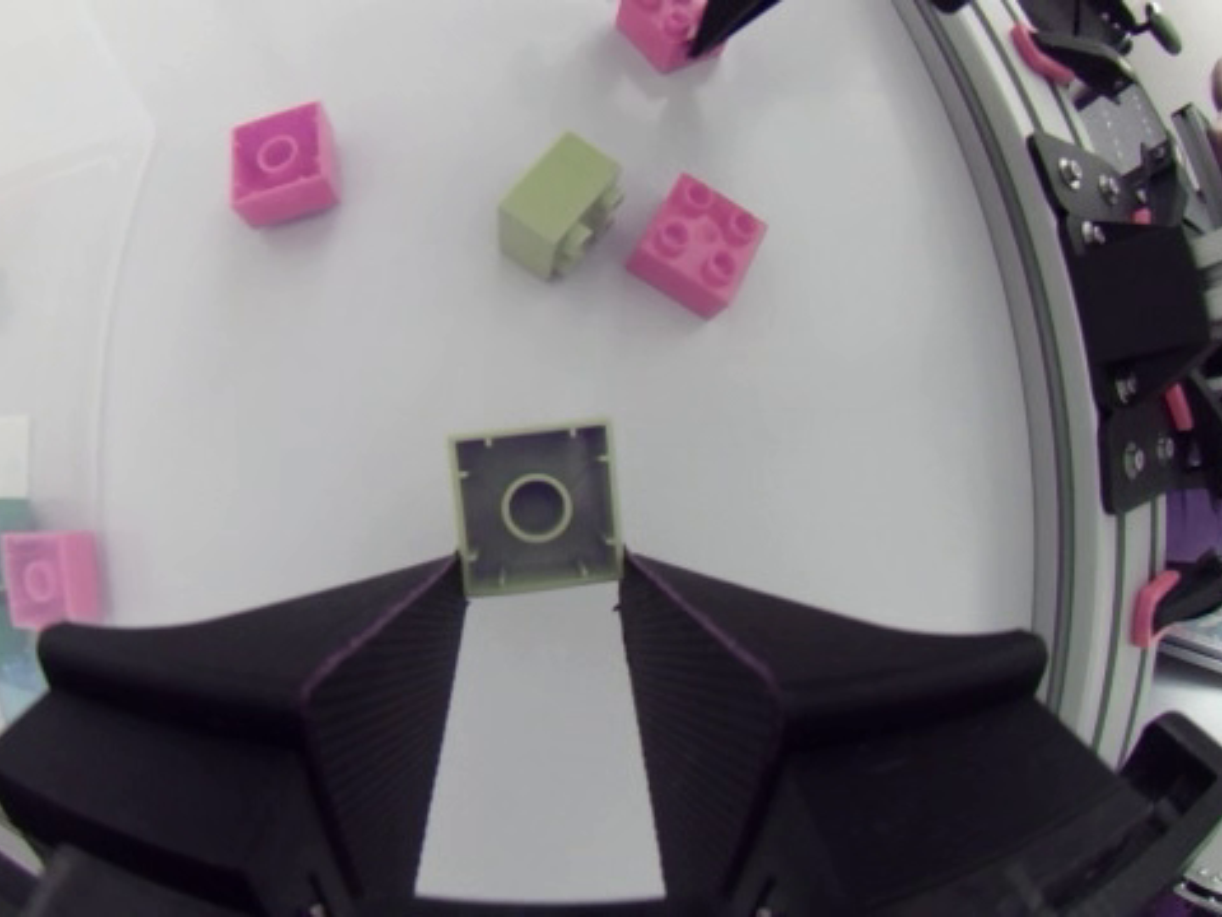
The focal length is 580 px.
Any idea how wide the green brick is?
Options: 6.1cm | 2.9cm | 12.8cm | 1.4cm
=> 2.9cm
